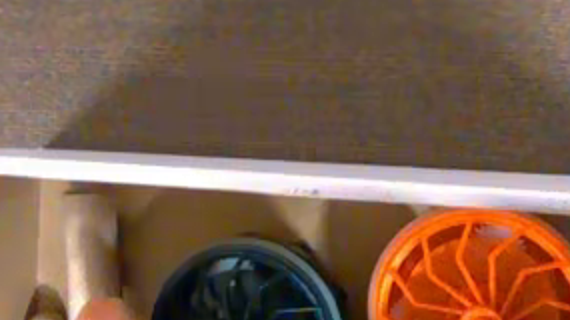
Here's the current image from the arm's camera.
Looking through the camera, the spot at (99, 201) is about 203 millimeters away.
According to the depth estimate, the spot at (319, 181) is 87 millimeters from the camera.
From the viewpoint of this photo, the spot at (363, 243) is 182 millimeters away.
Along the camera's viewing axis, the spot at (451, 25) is 179 millimeters out.
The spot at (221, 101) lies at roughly 196 millimeters from the camera.
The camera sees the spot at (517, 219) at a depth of 151 millimeters.
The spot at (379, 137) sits 184 millimeters from the camera.
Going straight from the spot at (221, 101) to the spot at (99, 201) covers 50 millimeters.
